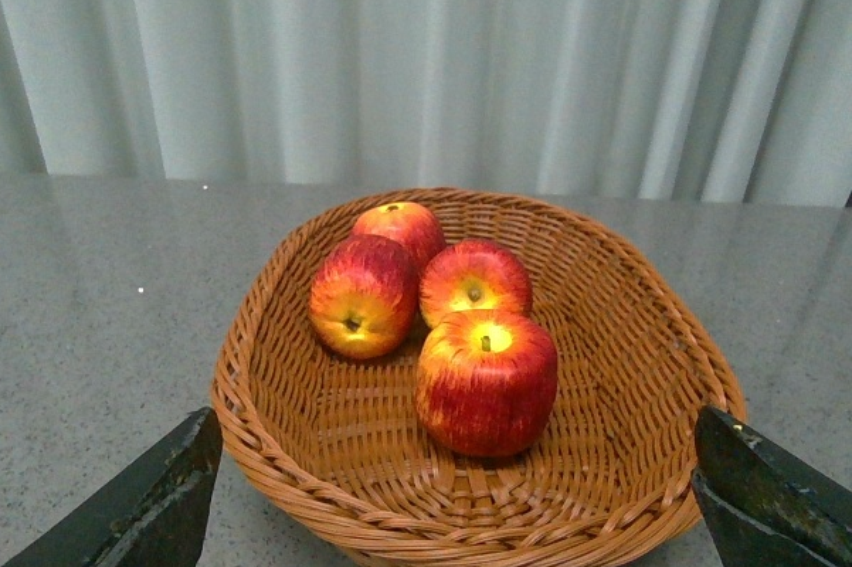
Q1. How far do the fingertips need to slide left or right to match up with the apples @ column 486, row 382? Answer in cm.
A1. Roughly 3.0 centimeters right.

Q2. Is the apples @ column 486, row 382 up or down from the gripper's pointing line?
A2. Go down.

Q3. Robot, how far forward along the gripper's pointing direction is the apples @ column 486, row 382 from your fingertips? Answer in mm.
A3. Around 116 millimeters to go.

